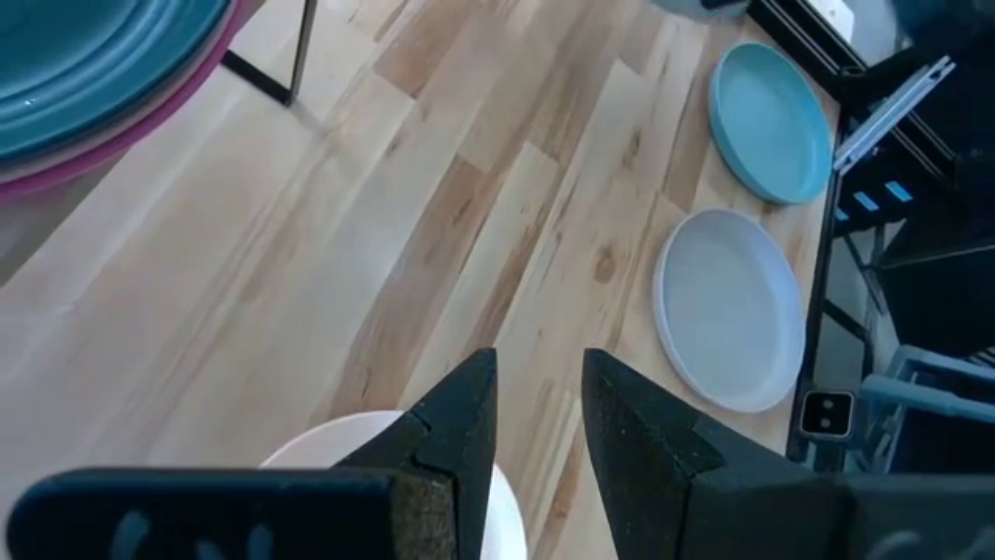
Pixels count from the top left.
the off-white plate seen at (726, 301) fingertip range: 41.9 cm
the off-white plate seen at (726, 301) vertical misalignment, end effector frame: down 12.2 cm
